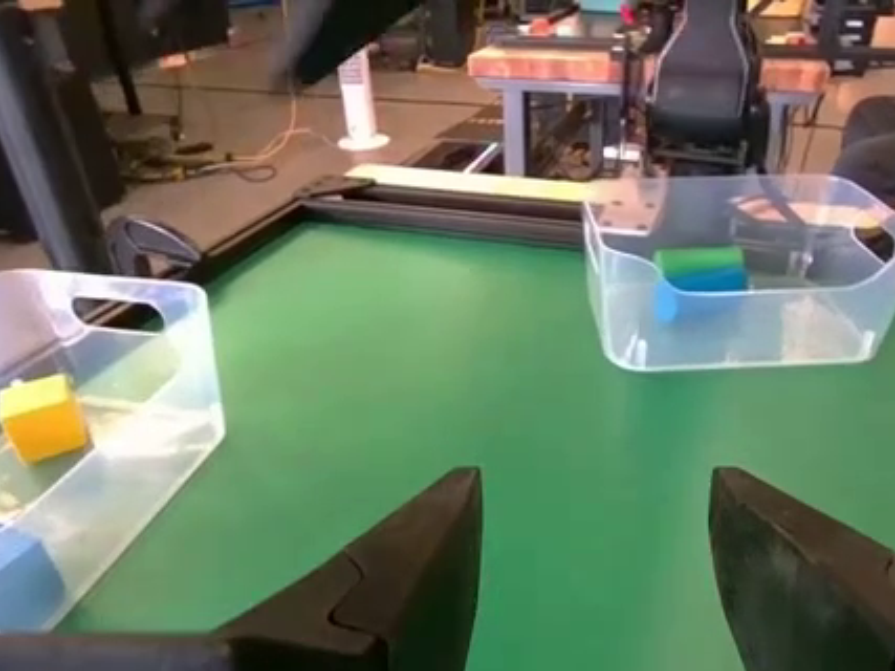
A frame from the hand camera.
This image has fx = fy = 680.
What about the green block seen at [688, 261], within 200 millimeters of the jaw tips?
nope
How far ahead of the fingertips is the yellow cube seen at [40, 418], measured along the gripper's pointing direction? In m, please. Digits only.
0.219
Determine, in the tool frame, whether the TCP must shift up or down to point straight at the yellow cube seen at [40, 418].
down
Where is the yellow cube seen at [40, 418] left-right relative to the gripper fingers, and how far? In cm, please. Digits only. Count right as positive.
-26.6
